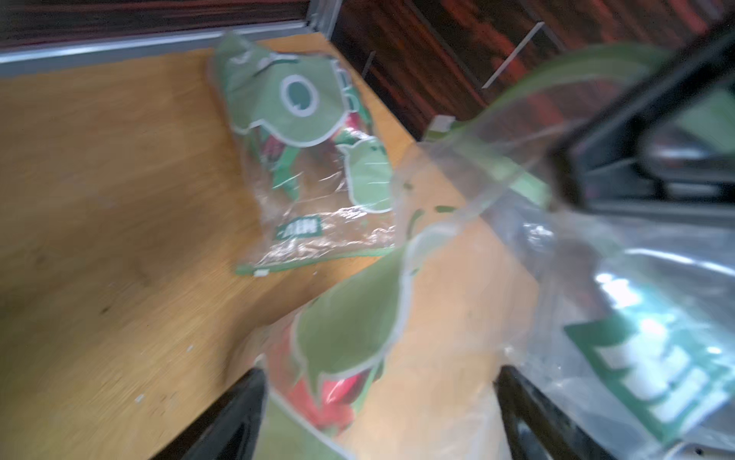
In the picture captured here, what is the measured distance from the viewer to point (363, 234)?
1.165ft

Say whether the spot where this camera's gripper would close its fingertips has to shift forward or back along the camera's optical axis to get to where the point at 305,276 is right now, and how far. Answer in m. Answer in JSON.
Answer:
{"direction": "forward", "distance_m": 0.235}

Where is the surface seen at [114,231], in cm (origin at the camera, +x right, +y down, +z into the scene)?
(-26.1, -0.1, 25.6)

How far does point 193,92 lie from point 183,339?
1.002 feet

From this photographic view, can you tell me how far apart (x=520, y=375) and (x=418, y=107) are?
562 mm

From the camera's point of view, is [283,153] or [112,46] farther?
[112,46]

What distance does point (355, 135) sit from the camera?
1.141 feet

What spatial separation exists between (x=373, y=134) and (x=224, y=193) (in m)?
0.21

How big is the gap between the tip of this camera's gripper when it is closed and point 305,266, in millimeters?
257

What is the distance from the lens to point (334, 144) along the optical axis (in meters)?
0.33

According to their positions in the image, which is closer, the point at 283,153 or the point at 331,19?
the point at 283,153

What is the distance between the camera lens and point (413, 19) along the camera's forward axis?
479 millimetres

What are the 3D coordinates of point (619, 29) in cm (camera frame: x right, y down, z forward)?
(33.0, -26.0, 34.9)

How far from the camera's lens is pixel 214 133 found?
13.73 inches

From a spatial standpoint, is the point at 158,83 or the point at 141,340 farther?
the point at 158,83

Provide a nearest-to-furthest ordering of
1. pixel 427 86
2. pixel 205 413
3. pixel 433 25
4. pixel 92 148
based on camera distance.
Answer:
pixel 205 413, pixel 92 148, pixel 433 25, pixel 427 86

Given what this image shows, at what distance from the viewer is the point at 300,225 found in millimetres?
311

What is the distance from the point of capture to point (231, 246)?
0.30 meters

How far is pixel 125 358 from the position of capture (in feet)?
0.74

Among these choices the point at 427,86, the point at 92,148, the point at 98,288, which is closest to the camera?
the point at 98,288

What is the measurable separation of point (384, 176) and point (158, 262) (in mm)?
277

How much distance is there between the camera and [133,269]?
0.25m

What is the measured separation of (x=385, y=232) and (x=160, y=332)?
0.27m

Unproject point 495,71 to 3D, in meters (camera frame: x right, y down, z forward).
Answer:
(0.209, -0.265, 0.450)

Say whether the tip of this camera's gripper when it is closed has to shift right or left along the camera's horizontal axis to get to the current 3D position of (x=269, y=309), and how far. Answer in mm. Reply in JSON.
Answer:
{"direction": "left", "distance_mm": 123}

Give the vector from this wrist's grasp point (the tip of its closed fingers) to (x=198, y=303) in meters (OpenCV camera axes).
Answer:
(-0.184, 0.018, 0.170)

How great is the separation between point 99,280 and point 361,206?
0.887 ft
